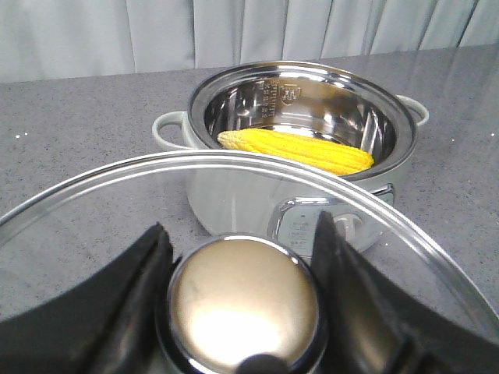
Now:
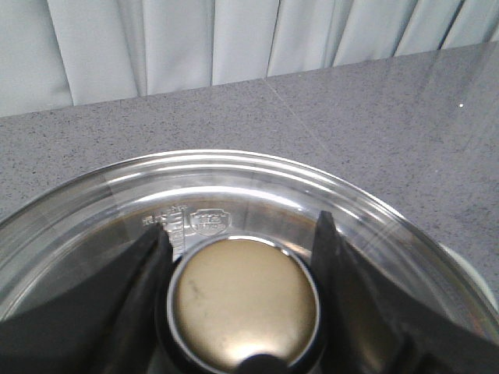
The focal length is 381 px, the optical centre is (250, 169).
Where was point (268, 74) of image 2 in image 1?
[321, 56]
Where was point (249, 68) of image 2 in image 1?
[308, 52]
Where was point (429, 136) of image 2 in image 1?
[436, 94]
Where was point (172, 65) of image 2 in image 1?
[257, 46]
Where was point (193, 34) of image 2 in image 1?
[273, 25]
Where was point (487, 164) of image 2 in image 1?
[477, 110]
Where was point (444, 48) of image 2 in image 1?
[461, 46]
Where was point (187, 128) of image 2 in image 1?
hidden
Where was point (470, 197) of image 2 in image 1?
[459, 125]
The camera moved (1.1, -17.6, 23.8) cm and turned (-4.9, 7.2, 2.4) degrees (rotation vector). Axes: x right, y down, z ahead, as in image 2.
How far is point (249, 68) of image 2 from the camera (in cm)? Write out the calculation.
Match in image 1: (308, 52)
Lens distortion: small
Without the rotation = (308, 52) rotated by (4.9, -7.2, -2.4) degrees = (255, 15)
Shift in y = 15 - 68 = -53 px
Pixels from centre = 15 - 169 = -154 px
Depth = (focal length × move down - pixels from centre × move ahead) / shift = (381 × (-17.6) - (-154) × 23.8) / (-53) = (-6705.6 - (-3665.2)) / (-53) = -3040.4 / (-53) = 57.4 cm
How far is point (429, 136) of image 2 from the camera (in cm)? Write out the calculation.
Match in image 1: (436, 94)
Lens distortion: small
Without the rotation = (436, 94) rotated by (4.9, -7.2, -2.4) degrees = (379, 58)
Shift in y = 58 - 136 = -78 px
Pixels from centre = 58 - 169 = -111 px
Depth = (focal length × move down - pixels from centre × move ahead) / shift = (381 × (-17.6) - (-111) × 23.8) / (-78) = (-6705.6 - (-2641.8)) / (-78) = -4063.8 / (-78) = 52.1 cm
